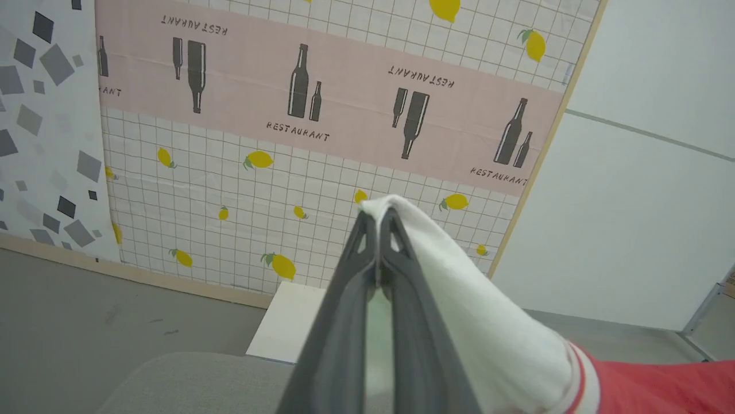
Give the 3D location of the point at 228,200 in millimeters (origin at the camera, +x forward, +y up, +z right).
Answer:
(842, -14, -420)

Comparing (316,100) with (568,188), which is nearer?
(316,100)

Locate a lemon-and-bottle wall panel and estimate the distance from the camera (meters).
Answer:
(287, 149), 0.785 meters

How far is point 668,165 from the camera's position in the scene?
973mm

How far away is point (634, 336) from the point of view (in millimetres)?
1328

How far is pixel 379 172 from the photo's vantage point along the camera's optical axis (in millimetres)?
808

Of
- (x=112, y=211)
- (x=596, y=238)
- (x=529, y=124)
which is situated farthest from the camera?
(x=596, y=238)

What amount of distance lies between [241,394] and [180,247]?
26.66 inches

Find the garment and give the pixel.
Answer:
[477, 310]

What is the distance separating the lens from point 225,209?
854mm

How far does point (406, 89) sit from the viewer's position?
730 mm

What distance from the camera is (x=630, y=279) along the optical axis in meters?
1.153

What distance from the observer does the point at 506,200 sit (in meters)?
0.834

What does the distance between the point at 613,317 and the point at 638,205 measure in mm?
566

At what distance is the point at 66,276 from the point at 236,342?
2.227ft

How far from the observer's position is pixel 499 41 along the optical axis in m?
0.691

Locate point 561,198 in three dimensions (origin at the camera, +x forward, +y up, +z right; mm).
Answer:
(1023, -11, 717)

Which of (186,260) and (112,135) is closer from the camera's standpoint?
(112,135)

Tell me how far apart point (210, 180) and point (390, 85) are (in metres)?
0.582
